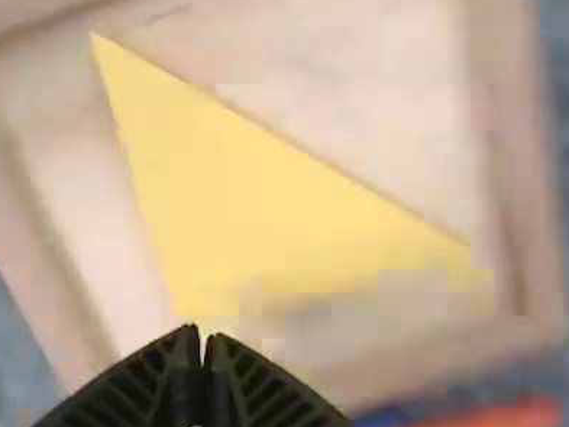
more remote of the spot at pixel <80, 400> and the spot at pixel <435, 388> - the spot at pixel <435, 388>
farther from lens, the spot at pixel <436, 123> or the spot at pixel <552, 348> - the spot at pixel <552, 348>
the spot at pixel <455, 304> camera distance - 16.7 centimetres
